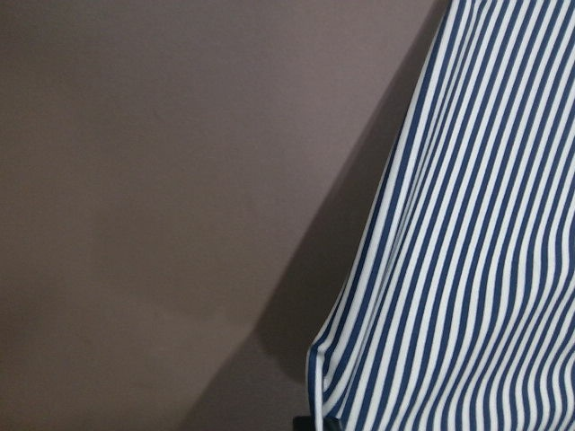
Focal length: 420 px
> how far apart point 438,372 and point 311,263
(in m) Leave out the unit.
0.074
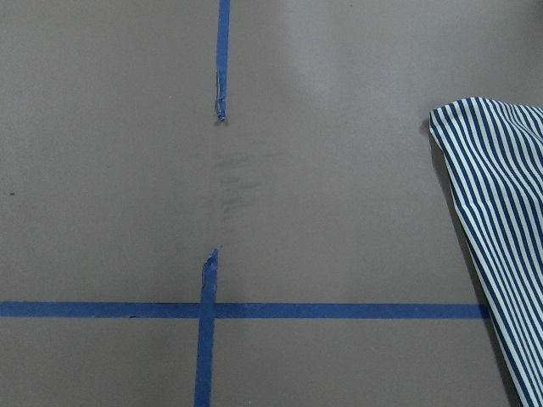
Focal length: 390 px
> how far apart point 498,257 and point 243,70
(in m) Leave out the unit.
0.250
